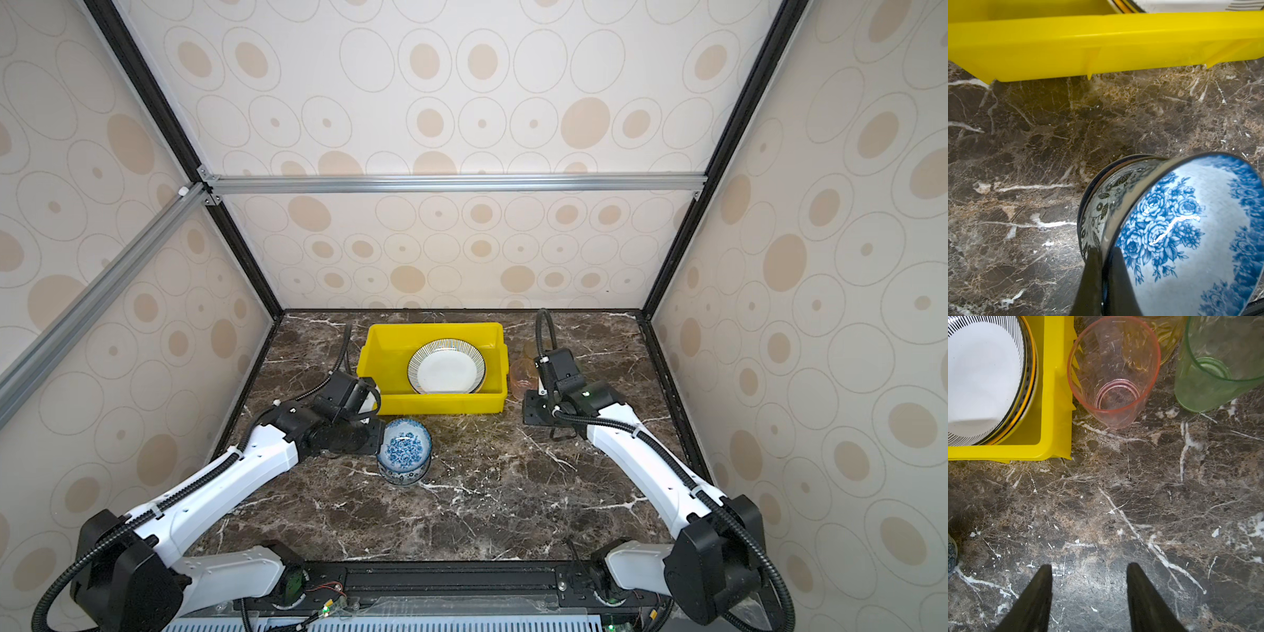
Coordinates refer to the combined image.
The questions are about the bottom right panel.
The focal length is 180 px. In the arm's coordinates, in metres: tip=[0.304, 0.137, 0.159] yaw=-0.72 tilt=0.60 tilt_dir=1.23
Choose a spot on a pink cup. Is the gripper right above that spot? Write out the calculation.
Pink cup: at (1113, 378)
Spot straight below the gripper: (1115, 521)
Error right in the image ≈ 0.002 m
Error up in the image ≈ 0.181 m
Image right, in the arm's axes = (cos(yaw), sin(yaw)) = (cos(-0.72), sin(-0.72)) = (0.752, -0.659)
Image up, in the arm's axes = (-sin(yaw), cos(yaw)) = (0.659, 0.752)
Move = error right · image right + error up · image up = 0.002 · (0.752, -0.659) + 0.181 · (0.659, 0.752) = (0.121, 0.135) m
Target = tip + move = (0.304, 0.137) + (0.121, 0.135) = (0.425, 0.272) m
Length of the move = √(0.121² + 0.135²) = 0.181 m
Lined up (within 0.02 m)? 0.181 ≥ 0.02, so no
